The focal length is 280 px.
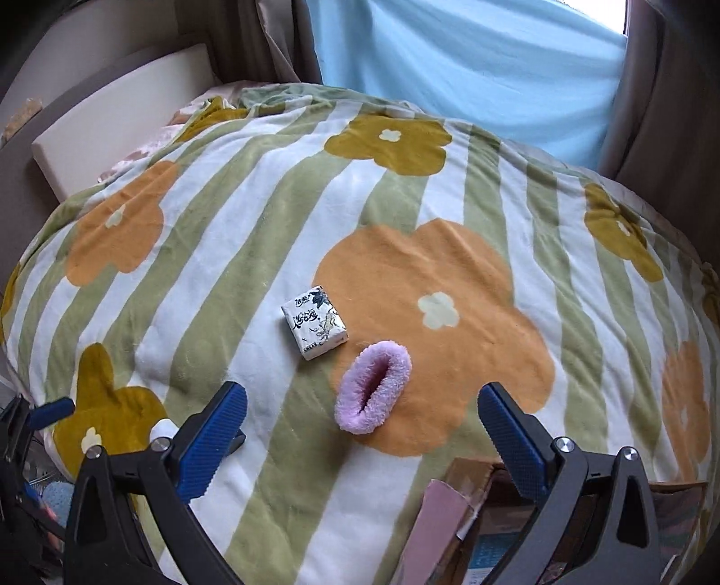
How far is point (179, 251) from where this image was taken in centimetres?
32.7

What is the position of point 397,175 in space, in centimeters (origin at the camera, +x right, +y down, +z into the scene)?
(6.3, -22.1, 42.3)

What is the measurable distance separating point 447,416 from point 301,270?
22.4 centimetres

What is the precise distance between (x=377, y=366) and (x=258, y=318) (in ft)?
0.484

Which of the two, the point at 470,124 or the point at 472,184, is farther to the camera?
the point at 470,124

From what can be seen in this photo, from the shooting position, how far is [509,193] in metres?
0.427

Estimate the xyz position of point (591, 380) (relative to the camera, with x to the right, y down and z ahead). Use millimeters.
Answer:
(272, 85, 230)

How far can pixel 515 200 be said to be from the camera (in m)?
0.421

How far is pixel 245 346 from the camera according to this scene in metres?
0.267

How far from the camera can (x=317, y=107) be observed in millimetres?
566

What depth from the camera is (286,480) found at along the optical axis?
0.217 metres

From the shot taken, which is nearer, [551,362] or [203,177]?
[551,362]

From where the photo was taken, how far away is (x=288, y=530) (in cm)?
19.0

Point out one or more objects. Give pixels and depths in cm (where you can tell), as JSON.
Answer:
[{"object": "white tissue pack", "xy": [315, 322], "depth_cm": 25.9}, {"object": "blue cloth", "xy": [473, 68]}, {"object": "pink fuzzy sock roll", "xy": [372, 387], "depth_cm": 21.1}]

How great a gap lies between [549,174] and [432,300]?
1.568ft

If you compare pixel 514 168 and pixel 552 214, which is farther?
pixel 514 168

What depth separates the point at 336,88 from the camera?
1.971 ft

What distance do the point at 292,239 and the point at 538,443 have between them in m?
0.334
